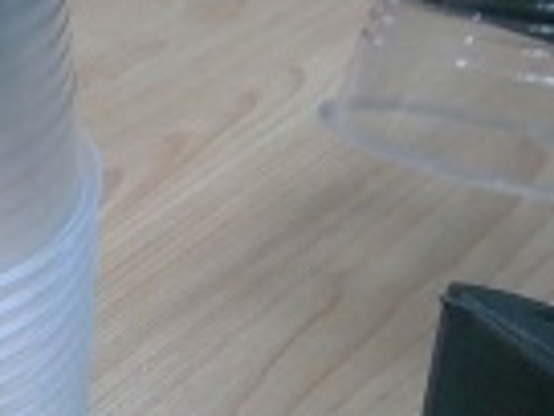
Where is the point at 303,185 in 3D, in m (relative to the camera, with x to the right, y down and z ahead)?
(0.008, -0.008, 0.336)

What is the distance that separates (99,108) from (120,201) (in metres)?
0.07

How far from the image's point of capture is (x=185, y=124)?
1.184ft

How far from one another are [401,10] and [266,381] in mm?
111

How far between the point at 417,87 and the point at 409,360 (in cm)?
11.0

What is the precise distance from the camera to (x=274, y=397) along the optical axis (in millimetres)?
246

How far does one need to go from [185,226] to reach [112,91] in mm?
98

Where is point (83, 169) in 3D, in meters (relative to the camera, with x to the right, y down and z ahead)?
(-0.033, -0.007, 0.154)

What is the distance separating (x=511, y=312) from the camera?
9.9 cm

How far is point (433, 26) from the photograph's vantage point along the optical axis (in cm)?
18.0

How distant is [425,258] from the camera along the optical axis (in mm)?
309

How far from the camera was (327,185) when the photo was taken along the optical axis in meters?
0.34

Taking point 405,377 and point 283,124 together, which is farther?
point 283,124

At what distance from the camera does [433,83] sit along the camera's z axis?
0.591 feet

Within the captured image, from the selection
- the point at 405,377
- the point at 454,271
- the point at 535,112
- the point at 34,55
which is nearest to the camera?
the point at 34,55

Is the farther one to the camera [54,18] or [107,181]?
[107,181]

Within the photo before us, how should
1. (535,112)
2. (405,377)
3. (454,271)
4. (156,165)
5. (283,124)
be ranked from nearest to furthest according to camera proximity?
1. (535,112)
2. (405,377)
3. (454,271)
4. (156,165)
5. (283,124)

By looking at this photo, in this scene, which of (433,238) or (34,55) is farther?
(433,238)

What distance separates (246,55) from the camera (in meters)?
0.42

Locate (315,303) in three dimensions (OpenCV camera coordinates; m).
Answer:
(0.011, 0.029, 0.282)

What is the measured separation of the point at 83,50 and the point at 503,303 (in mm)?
332

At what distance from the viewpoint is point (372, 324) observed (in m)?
0.28
